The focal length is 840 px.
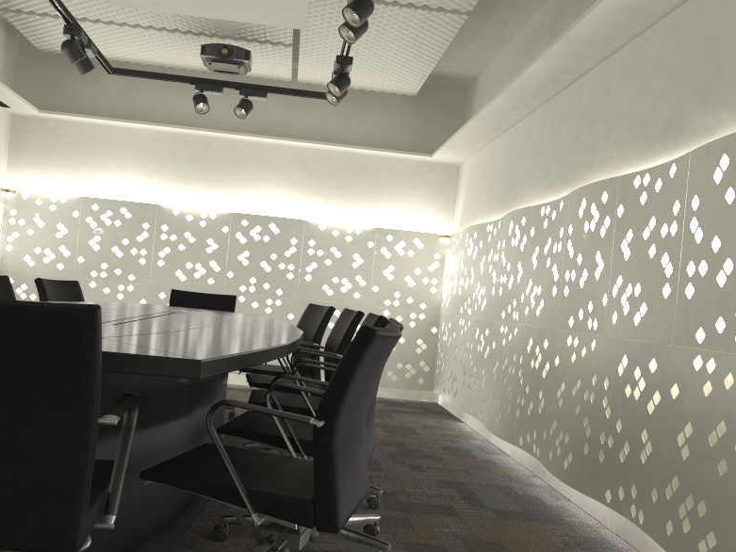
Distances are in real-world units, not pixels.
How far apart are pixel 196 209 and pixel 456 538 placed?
444 cm

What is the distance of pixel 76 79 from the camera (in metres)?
6.82

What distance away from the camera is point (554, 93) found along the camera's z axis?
179 inches

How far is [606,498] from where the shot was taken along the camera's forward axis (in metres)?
3.23

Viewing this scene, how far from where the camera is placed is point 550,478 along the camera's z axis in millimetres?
4047

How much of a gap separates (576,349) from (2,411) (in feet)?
9.07

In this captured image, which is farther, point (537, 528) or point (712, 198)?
point (537, 528)

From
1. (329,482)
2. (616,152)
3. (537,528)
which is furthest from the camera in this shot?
(616,152)

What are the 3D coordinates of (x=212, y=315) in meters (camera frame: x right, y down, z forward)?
(-0.78, 0.20, 4.20)

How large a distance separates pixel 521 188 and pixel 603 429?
2.13 m

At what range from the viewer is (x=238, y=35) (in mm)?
5611

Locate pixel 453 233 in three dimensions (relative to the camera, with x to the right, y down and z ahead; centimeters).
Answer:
(72, -36, 708)

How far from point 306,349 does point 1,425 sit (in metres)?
2.36

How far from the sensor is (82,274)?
21.9ft

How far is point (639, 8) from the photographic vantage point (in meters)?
3.22

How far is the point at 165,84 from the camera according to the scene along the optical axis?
6.89 meters

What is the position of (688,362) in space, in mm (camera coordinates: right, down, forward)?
(1027, 277, 2690)

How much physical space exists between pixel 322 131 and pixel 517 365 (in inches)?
127

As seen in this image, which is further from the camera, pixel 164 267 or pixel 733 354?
pixel 164 267

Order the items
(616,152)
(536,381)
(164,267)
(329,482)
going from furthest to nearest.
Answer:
(164,267) → (536,381) → (616,152) → (329,482)

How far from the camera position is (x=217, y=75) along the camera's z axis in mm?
6929

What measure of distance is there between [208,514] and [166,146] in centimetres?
452

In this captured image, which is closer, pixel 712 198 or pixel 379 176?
pixel 712 198
